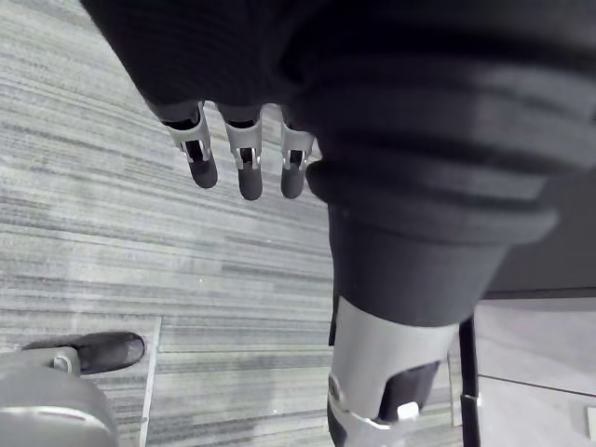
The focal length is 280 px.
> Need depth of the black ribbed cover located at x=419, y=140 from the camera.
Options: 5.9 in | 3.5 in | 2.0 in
2.0 in
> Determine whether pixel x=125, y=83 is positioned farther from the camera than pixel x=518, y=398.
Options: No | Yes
No
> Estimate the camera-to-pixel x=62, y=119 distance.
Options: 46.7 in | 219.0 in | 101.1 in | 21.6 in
21.6 in
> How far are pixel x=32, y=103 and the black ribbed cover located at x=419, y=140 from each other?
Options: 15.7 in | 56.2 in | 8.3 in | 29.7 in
29.7 in
